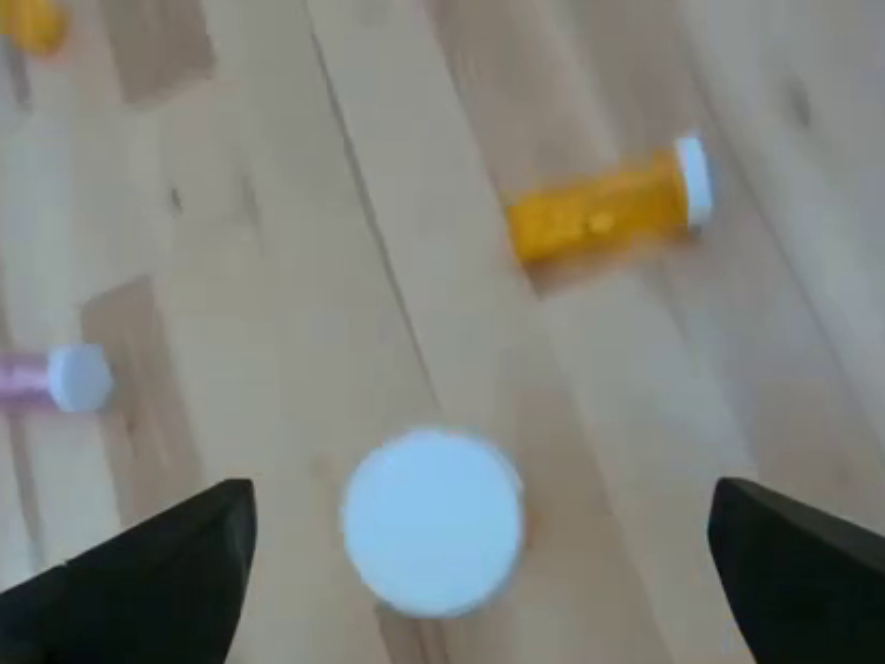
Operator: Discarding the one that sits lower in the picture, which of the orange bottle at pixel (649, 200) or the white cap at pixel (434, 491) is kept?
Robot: the orange bottle
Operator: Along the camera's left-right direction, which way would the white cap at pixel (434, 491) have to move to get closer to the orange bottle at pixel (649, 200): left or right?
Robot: right
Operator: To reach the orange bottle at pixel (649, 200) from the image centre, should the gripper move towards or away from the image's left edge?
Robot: away from
